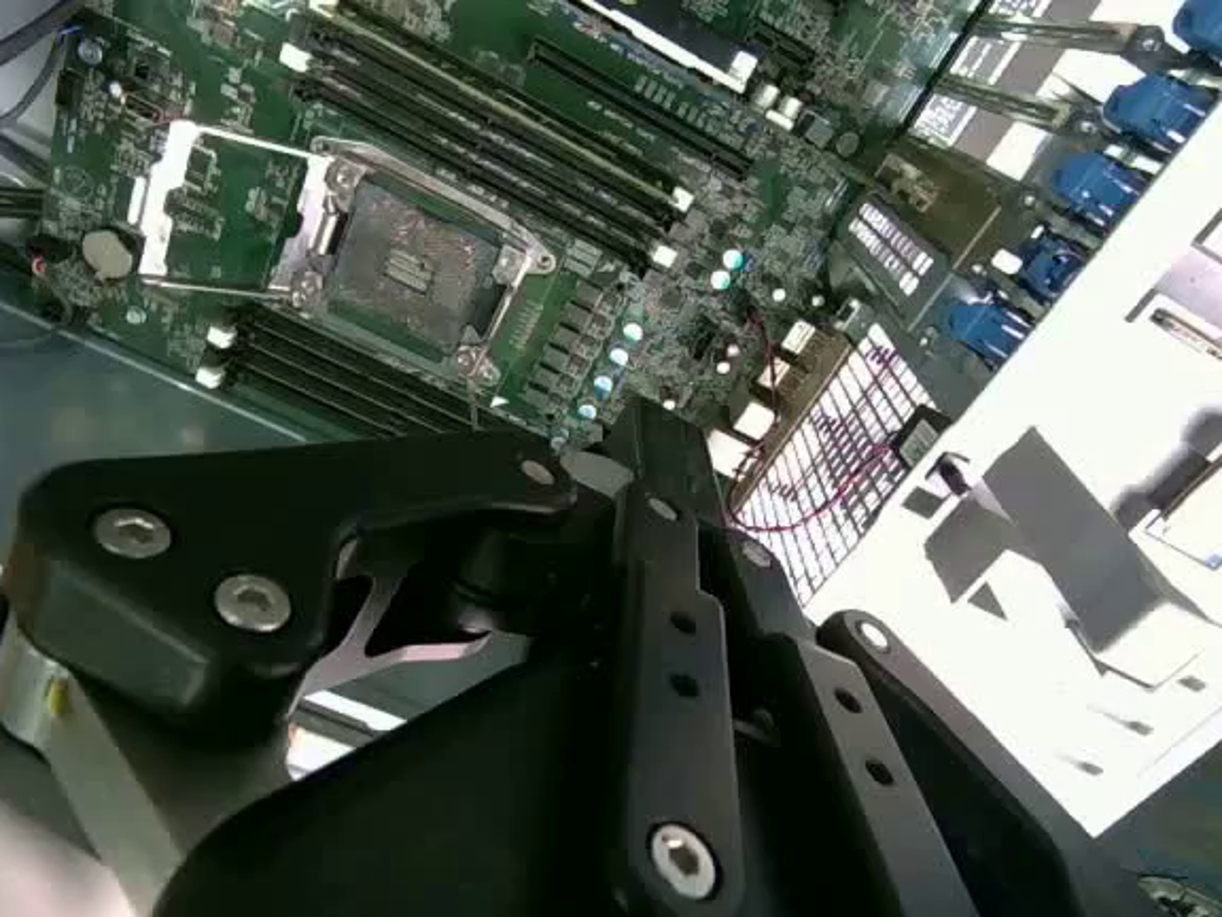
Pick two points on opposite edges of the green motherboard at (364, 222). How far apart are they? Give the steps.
Real span ≈ 32.0 cm
Edges: (45, 222), (836, 222)
Span in the image = 836 - 45 = 791 px
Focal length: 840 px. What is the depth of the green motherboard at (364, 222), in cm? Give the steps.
Depth = focal length · real span / span in the image = 840 · 32.0 / 791 = 34.0 cm
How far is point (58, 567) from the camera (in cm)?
6.9
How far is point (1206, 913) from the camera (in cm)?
183.9
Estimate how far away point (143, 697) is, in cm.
7.1
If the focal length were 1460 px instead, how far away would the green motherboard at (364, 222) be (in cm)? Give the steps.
Depth = focal length · real span / span in the image = 1460 · 32.0 / 791 = 59.1 cm
